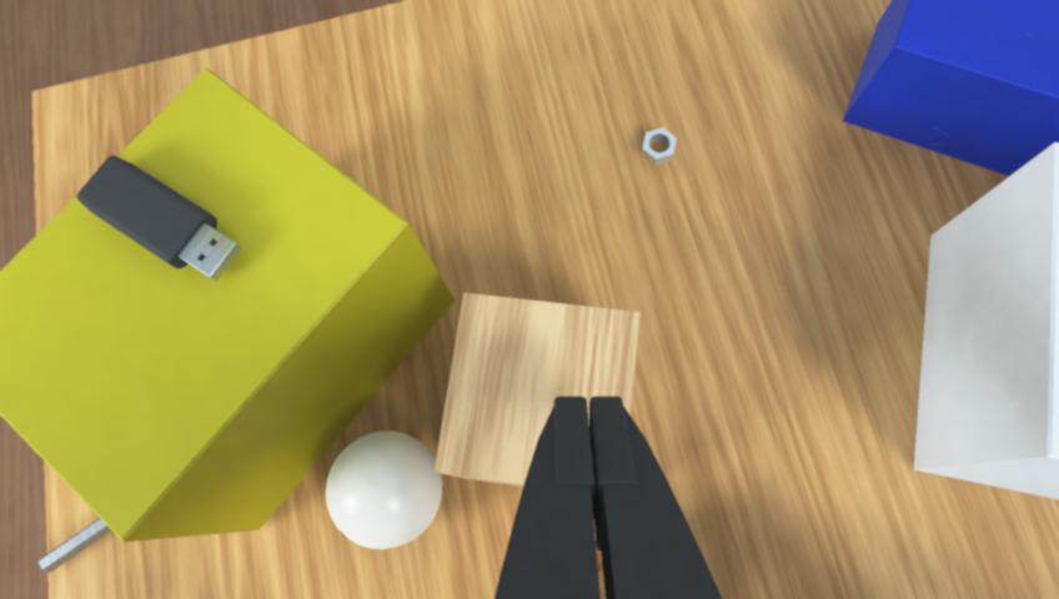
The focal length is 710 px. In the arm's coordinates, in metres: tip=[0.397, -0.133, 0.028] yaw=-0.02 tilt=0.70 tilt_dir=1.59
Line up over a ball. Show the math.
Ball: pixel (384, 489)
Spot straight below the gripper: (586, 437)
Gap right in the image ≈ -0.066 m
Gap up in the image ≈ -0.015 m
Image right, in the arm's axes = (cos(yaw), sin(yaw)) = (cos(-0.02), sin(-0.02)) = (1.000, -0.020)
Image up, in the arm's axes = (-sin(yaw), cos(yaw)) = (0.020, 1.000)
Move = gap right × image right + gap up × image up = -0.066 × (1.000, -0.020) + (-0.015) × (0.020, 1.000) = (-0.066, -0.014) m
New position = tip + move = (0.397, -0.133) + (-0.066, -0.014) = (0.331, -0.147) m
Length of the move = √((-0.066)² + (-0.014)²) = 0.067 m
Already lined up (within 0.02 m)? 0.067 ≥ 0.02, so no
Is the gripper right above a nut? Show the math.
Nut: pixel (658, 137)
Spot straight below the gripper: (586, 437)
Gap right in the image ≈ 0.033 m
Gap up in the image ≈ 0.128 m
Image right, in the arm's axes = (cos(yaw), sin(yaw)) = (cos(-0.02), sin(-0.02)) = (1.000, -0.020)
Image up, in the arm's axes = (-sin(yaw), cos(yaw)) = (0.020, 1.000)
Move = gap right × image right + gap up × image up = 0.033 × (1.000, -0.020) + 0.128 × (0.020, 1.000) = (0.036, 0.127) m
New position = tip + move = (0.397, -0.133) + (0.036, 0.127) = (0.433, -0.006) m
Length of the move = √(0.036² + 0.127²) = 0.132 m
Lined up (within 0.02 m)? 0.132 ≥ 0.02, so no
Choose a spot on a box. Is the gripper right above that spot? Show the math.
Box: pixel (200, 355)
Spot straight below the gripper: (586, 437)
Gap right in the image ≈ -0.108 m
Gap up in the image ≈ 0.021 m
Image right, in the arm's axes = (cos(yaw), sin(yaw)) = (cos(-0.02), sin(-0.02)) = (1.000, -0.020)
Image up, in the arm's axes = (-sin(yaw), cos(yaw)) = (0.020, 1.000)
Move = gap right × image right + gap up × image up = -0.108 × (1.000, -0.020) + 0.021 × (0.020, 1.000) = (-0.108, 0.023) m
New position = tip + move = (0.397, -0.133) + (-0.108, 0.023) = (0.289, -0.110) m
Length of the move = √((-0.108)² + 0.023²) = 0.110 m
Lined up (within 0.02 m)? 0.110 ≥ 0.02, so no
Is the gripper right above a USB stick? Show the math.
USB stick: pixel (157, 217)
Spot straight below the gripper: (586, 437)
Gap right in the image ≈ -0.121 m
Gap up in the image ≈ 0.060 m
Image right, in the arm's axes = (cos(yaw), sin(yaw)) = (cos(-0.02), sin(-0.02)) = (1.000, -0.020)
Image up, in the arm's axes = (-sin(yaw), cos(yaw)) = (0.020, 1.000)
Move = gap right × image right + gap up × image up = -0.121 × (1.000, -0.020) + 0.060 × (0.020, 1.000) = (-0.120, 0.062) m
New position = tip + move = (0.397, -0.133) + (-0.120, 0.062) = (0.277, -0.071) m
Length of the move = √((-0.120)² + 0.062²) = 0.135 m
Lined up (within 0.02 m)? 0.135 ≥ 0.02, so no
